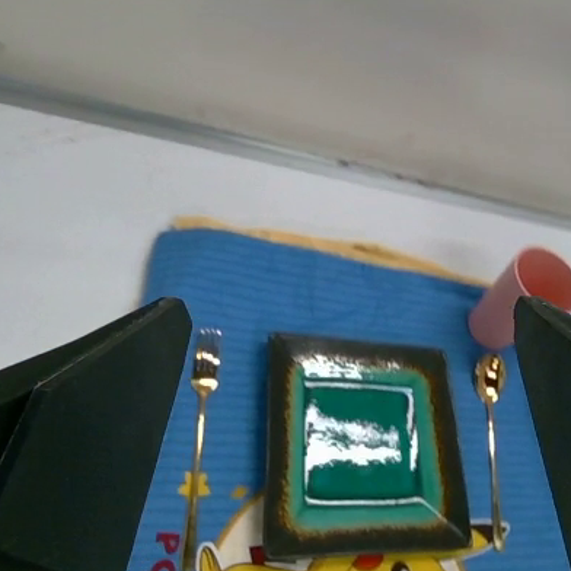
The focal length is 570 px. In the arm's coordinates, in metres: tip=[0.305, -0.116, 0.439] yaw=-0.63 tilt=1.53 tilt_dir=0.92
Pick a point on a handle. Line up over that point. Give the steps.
Handle: at (188, 557)
Spot straight below the gripper: (173, 548)
Gap right in the image ≈ 0.014 m
Gap up in the image ≈ -0.006 m
Image right, in the arm's axes = (cos(yaw), sin(yaw)) = (cos(-0.63), sin(-0.63)) = (0.808, -0.589)
Image up, in the arm's axes = (-sin(yaw), cos(yaw)) = (0.589, 0.808)
Move = gap right · image right + gap up · image up = 0.014 · (0.808, -0.589) + (-0.006) · (0.589, 0.808) = (0.008, -0.013) m
Goal = tip + move = (0.305, -0.116) + (0.008, -0.013) = (0.313, -0.129) m
Length of the move = √(0.008² + (-0.013)²) = 0.015 m
Lined up before moving (within 0.02 m)? 0.015 < 0.02, so yes
